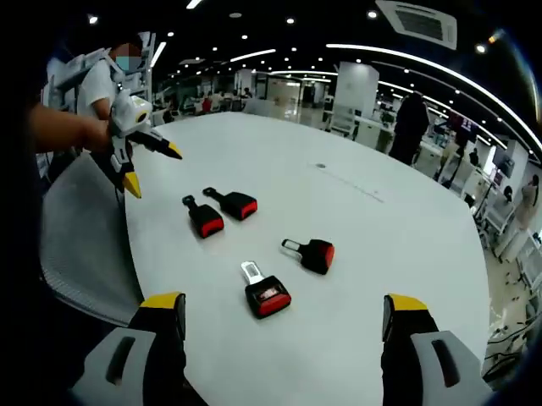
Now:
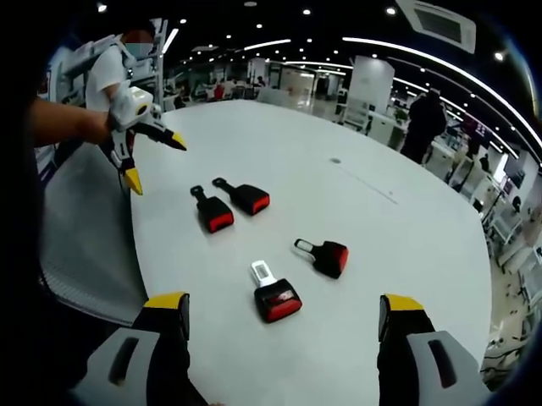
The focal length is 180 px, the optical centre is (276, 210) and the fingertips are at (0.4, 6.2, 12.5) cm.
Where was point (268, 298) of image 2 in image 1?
[259, 294]
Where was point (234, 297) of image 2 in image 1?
[226, 295]
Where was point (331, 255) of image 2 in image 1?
[318, 252]
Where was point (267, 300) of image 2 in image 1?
[257, 296]
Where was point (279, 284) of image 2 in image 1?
[269, 281]
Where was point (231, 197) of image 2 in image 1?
[221, 204]
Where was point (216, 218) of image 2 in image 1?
[207, 224]
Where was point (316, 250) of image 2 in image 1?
[303, 249]
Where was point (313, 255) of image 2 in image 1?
[300, 253]
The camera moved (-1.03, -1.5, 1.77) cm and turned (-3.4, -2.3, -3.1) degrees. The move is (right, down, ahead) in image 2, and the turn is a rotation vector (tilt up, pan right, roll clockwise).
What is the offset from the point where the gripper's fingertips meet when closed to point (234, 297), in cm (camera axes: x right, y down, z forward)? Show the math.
Match in image 1: (226, 295)
Lens distortion: significant, but it mostly cancels in the depth
Corrected for the turn = (226, 295) rotated by (3.4, 2.3, 3.1) degrees = (231, 279)
Parallax in y = 279 - 297 = -18 px
Pixels from centre = 279 - 210 = 69 px
Depth = (focal length * move down - pixels from centre * move ahead) / parallax = (180 * (-1.5) - 69 * 1.77) / (-18) = (-270 - 122.13) / (-18) = -392.13 / (-18) = 21.8 cm
Right of the camera: about -5.8 cm
Down from the camera: about 11.8 cm
From the fingertips = (right, down, depth) - fingertips = (-5.8, 11.8, 21.8) - (0.4, 6.2, 12.5) = (-6.2, 5.6, 9.3) cm
Between the fingers? no
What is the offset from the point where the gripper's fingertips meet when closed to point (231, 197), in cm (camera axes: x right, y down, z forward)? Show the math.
Match in image 1: (221, 204)
Lens distortion: small
Corrected for the turn = (221, 204) rotated by (3.4, 2.3, 3.1) degrees = (229, 191)
Parallax in y = 191 - 197 = -6 px, too small to triangulate
Depth: about 36.1 cm
Right of the camera: about -9.3 cm
Down from the camera: about -2.6 cm
From the fingertips = (right, down, depth) - fingertips = (-9.3, -2.6, 36.1) - (0.4, 6.2, 12.5) = (-9.7, -8.8, 23.6) cm
Between the fingers? no
